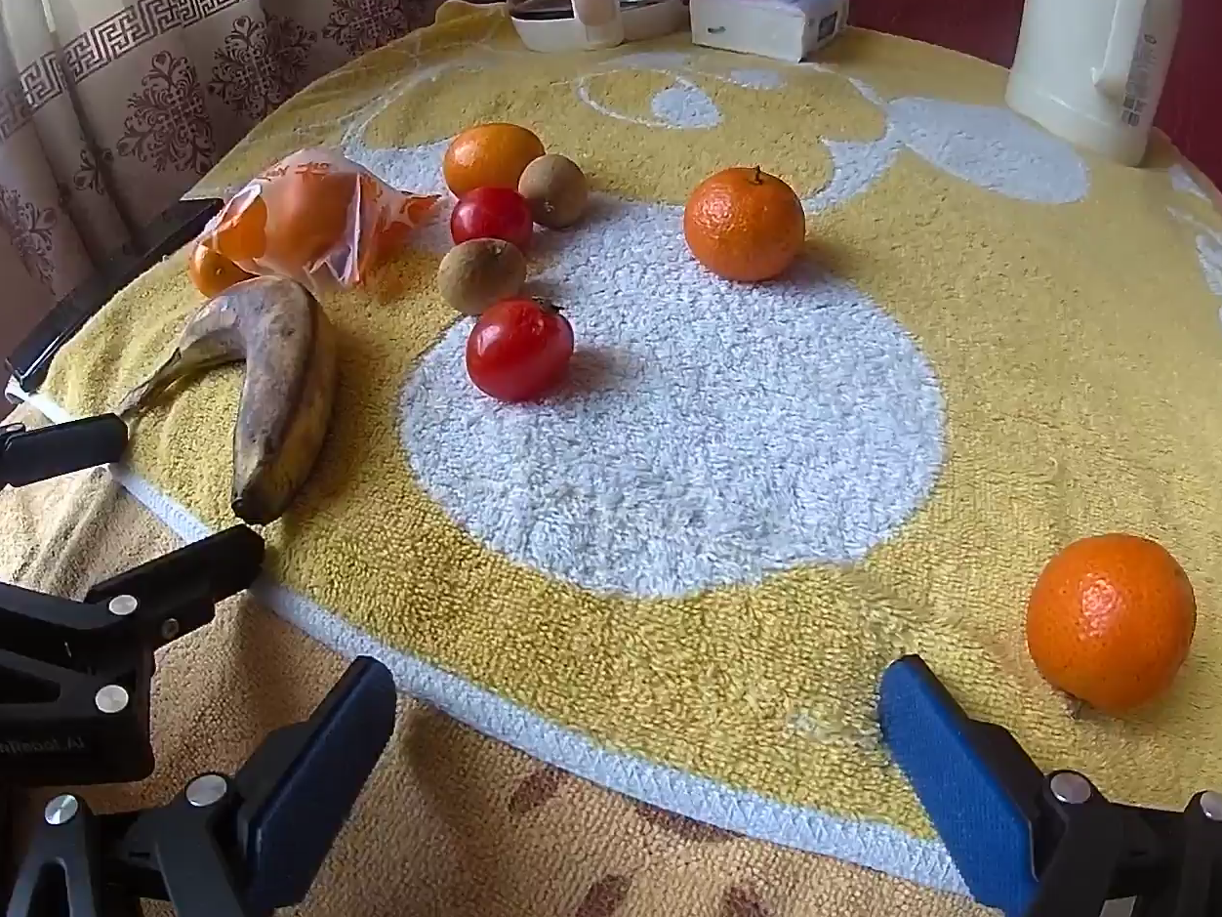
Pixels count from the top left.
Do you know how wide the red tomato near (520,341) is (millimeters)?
The estimated width of the red tomato near (520,341) is 26 mm.
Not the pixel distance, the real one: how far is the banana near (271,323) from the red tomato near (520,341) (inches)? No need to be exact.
Measured in 3D, the distance from the banana near (271,323) to the red tomato near (520,341) is 3 in.
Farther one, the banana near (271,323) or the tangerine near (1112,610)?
Out of the banana near (271,323) and the tangerine near (1112,610), the one further from the camera is the banana.
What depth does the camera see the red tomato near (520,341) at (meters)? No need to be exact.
In camera coordinates, the red tomato near (520,341) has a depth of 0.14 m.
